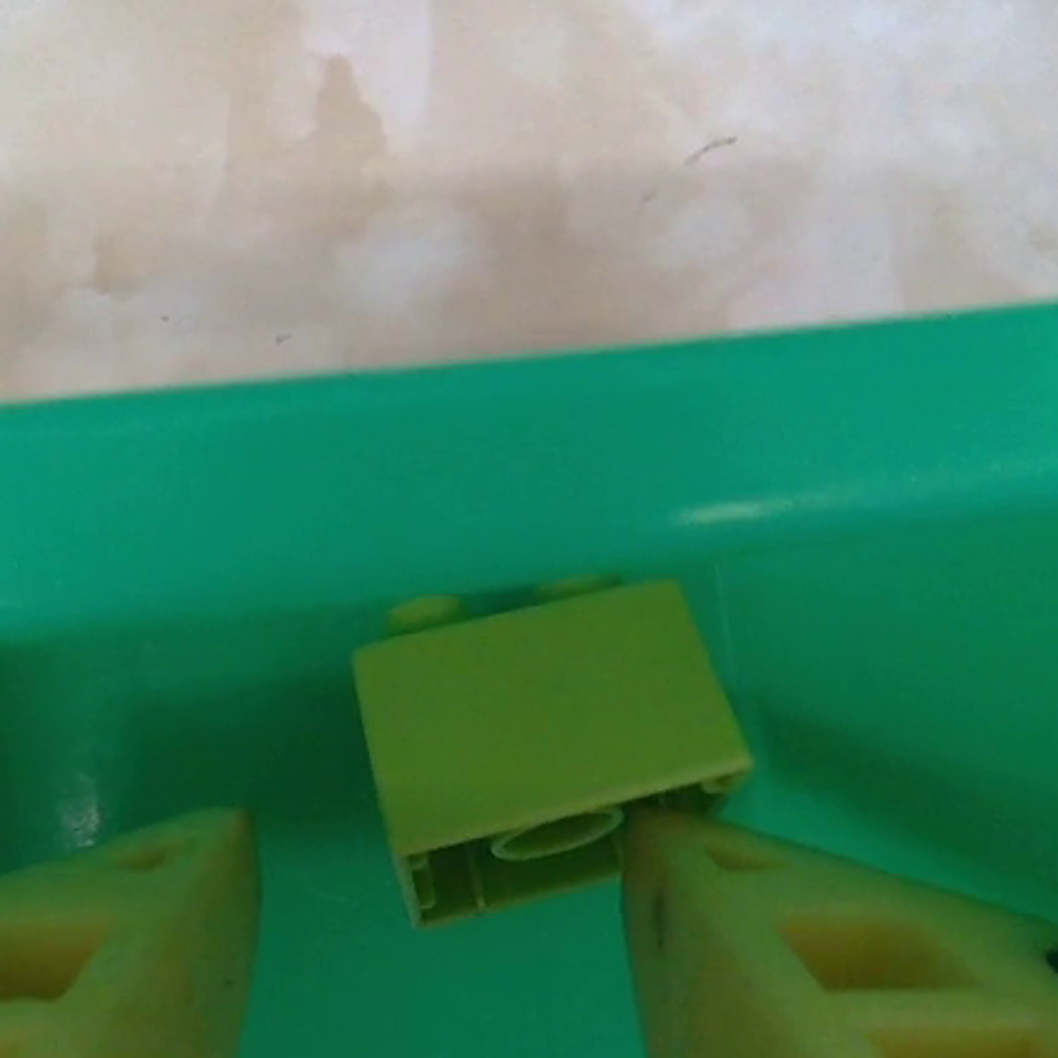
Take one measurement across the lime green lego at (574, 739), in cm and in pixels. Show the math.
Actual span ≈ 3.1 cm
Endpoints: (376, 789), (727, 702)
Apparent span = sqrt((727 - 376)^2 + (789 - 702)^2) = 362 px
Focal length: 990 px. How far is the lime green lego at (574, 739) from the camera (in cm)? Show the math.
Distance from the camera = focal length * actual span / apparent span = 990 * 3.1 / 362 = 8.5 cm
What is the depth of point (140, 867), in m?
0.078
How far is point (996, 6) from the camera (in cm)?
13.1
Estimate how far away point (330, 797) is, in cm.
10.8
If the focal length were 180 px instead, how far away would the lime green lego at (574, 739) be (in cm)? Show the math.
Distance from the camera = focal length * actual span / apparent span = 180 * 3.1 / 362 = 1.5 cm
